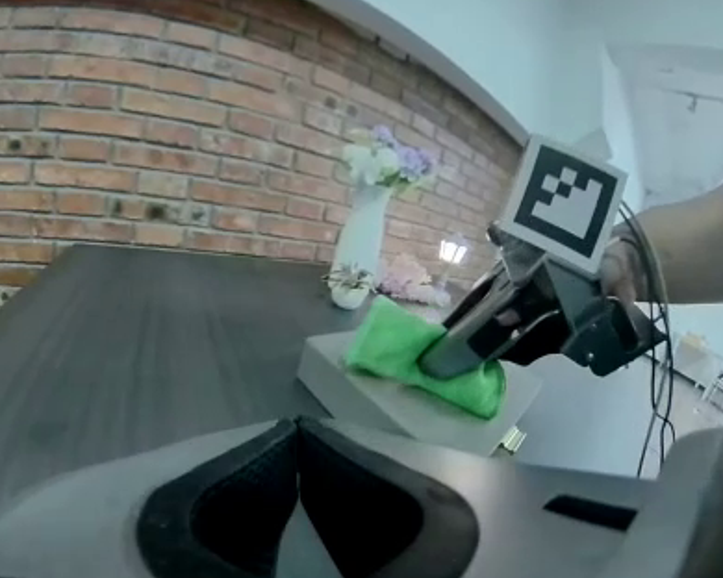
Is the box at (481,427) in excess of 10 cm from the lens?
Yes.
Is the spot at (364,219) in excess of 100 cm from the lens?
No.
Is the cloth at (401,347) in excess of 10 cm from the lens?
Yes.
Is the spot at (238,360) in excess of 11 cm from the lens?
Yes.
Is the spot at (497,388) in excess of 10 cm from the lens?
Yes.
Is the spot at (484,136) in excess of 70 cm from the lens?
Yes.
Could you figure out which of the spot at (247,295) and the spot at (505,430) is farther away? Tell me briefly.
the spot at (247,295)
